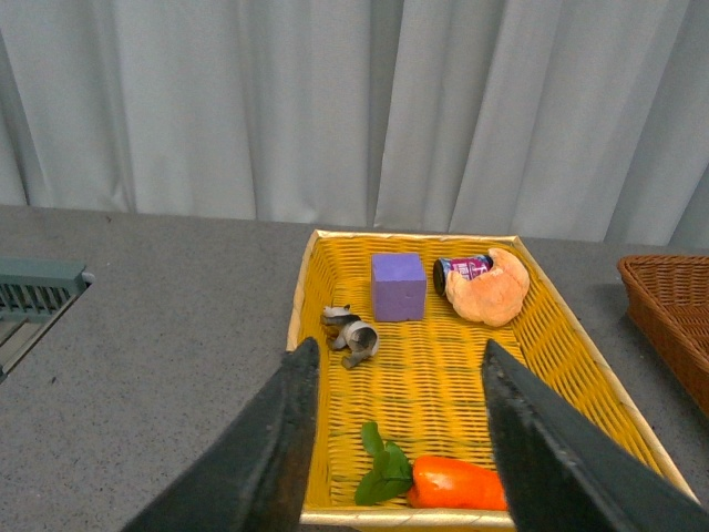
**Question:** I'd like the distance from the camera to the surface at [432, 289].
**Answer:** 582 mm.

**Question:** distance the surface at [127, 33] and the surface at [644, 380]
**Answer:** 774 mm.

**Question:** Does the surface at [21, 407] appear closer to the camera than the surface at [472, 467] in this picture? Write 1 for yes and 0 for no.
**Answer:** 0

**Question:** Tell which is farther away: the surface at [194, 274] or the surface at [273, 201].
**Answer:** The surface at [273, 201].

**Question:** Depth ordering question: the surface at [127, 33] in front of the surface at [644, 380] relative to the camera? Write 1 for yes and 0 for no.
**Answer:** 0

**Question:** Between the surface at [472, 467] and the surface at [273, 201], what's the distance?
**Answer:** 532 mm.

